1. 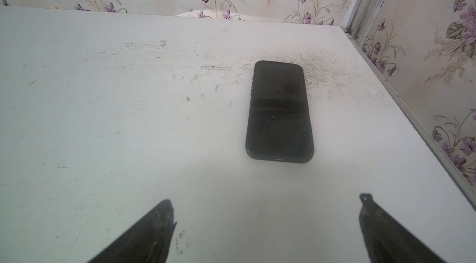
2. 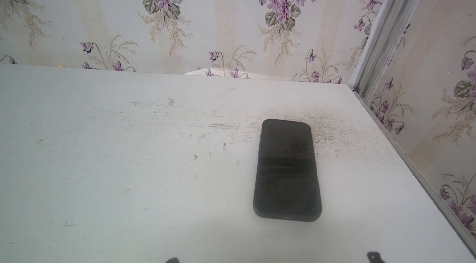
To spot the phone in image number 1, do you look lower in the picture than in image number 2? No
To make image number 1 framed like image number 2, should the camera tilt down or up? Up
